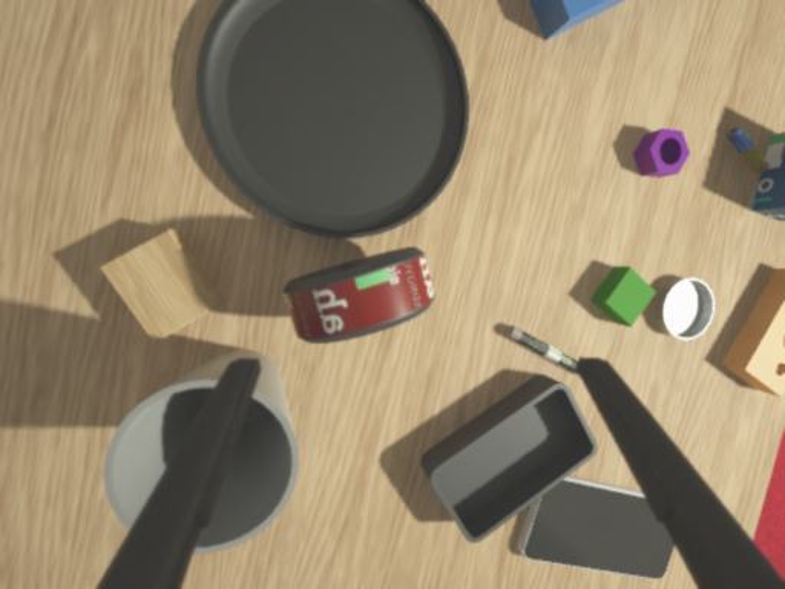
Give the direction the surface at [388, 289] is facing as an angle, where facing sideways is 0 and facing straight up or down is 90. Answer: approximately 77°
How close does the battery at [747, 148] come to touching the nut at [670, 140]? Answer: approximately 2.2 in
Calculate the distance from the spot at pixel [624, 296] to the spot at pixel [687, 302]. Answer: approximately 3.1 in
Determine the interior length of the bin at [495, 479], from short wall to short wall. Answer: approximately 4.5 in
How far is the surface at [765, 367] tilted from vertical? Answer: approximately 90°
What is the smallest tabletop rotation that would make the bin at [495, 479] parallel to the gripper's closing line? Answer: approximately 31°
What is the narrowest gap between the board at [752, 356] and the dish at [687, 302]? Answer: approximately 1.8 in
